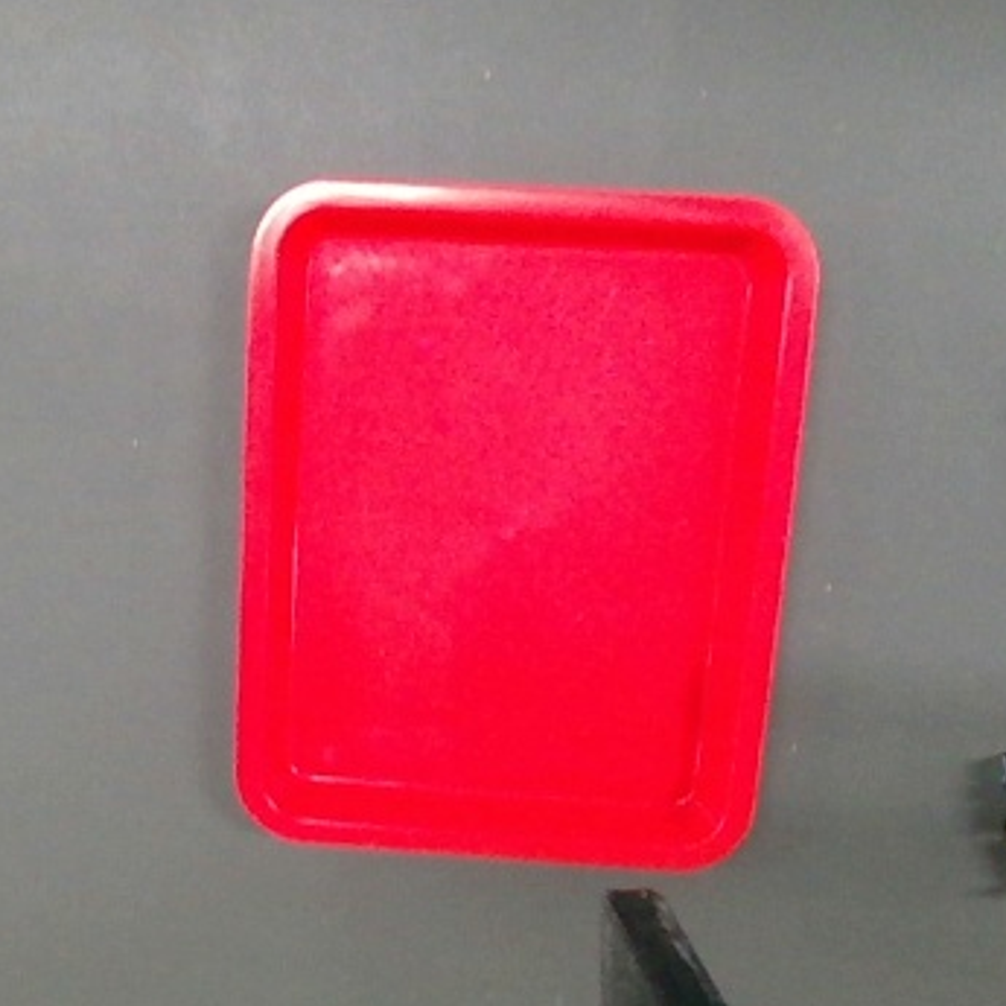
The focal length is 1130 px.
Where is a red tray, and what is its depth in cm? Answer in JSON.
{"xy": [529, 395], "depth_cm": 56.5}
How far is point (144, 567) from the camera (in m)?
0.60
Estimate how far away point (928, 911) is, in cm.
59.8
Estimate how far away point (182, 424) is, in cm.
58.1
